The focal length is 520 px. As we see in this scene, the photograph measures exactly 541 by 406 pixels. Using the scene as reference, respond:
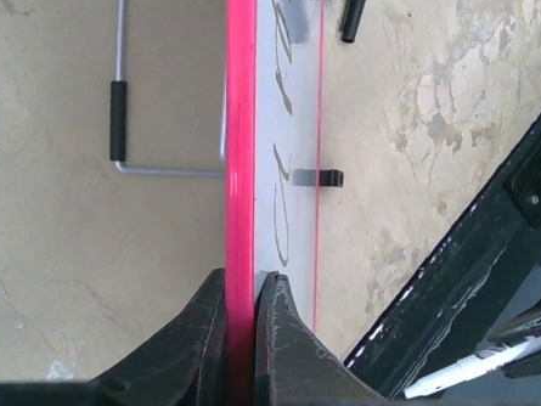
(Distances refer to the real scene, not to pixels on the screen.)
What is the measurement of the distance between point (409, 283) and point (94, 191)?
0.297 meters

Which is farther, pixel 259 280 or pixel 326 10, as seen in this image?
pixel 326 10

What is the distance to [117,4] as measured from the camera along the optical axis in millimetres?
340

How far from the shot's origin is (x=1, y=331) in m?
0.324

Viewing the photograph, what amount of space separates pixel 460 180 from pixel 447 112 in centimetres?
6.8

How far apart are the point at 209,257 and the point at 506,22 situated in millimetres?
383

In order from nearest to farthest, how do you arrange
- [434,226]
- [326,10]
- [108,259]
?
[108,259] → [326,10] → [434,226]

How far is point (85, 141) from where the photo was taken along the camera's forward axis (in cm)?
33.9

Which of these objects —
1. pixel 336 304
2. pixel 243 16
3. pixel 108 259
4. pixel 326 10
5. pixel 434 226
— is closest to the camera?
pixel 243 16

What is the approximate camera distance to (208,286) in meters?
0.128

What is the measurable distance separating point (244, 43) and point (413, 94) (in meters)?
0.395

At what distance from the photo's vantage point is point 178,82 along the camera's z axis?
0.364 m

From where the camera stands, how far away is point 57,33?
32.5 centimetres

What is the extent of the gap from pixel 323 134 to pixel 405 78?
0.327 ft

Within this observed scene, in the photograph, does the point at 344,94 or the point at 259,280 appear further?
the point at 344,94

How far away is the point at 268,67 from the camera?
12.4 cm

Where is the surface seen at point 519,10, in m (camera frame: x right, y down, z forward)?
(0.256, -0.198, 0.529)

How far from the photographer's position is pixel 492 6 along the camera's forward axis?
50.9 cm

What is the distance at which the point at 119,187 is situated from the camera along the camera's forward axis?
35.2 cm

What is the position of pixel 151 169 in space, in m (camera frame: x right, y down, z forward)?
(-0.082, -0.023, 0.358)

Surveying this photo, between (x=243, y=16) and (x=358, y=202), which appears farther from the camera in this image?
(x=358, y=202)

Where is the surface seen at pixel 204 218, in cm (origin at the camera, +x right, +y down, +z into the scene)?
(-4.8, 1.1, 38.2)

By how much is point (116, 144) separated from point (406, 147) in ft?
0.849
